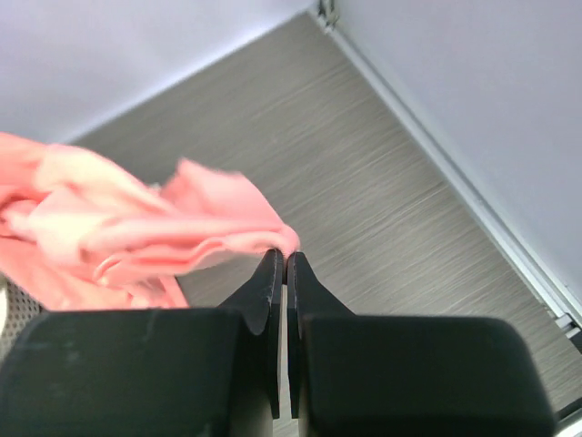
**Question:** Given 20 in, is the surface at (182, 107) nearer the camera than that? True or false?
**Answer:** false

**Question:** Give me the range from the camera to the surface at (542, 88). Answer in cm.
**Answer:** 35.1 cm

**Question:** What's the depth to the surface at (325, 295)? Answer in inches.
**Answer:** 3.8 in

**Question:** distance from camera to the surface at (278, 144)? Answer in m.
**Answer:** 0.570 m

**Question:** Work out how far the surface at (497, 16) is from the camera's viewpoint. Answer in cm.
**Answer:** 35.4 cm

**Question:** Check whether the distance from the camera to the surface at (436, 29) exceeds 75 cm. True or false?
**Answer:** false

